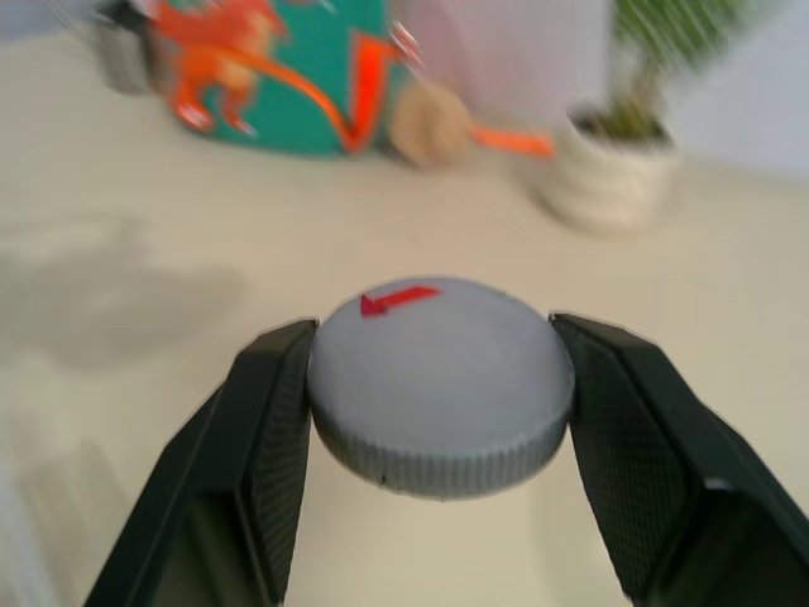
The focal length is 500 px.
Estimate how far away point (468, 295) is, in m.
0.108
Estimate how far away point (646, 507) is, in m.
0.066
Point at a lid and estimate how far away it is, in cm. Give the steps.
Location: (439, 383)
Edges: (306, 373), (572, 402)
Span in pixels = sqrt((572 - 306)**2 + (402 - 373)**2) = 268 px
Actual span ~ 4.6 cm
Distance = focal length * actual span / span in pixels = 500 * 4.6 / 268 = 8.6 cm
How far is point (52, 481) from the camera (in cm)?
23.5
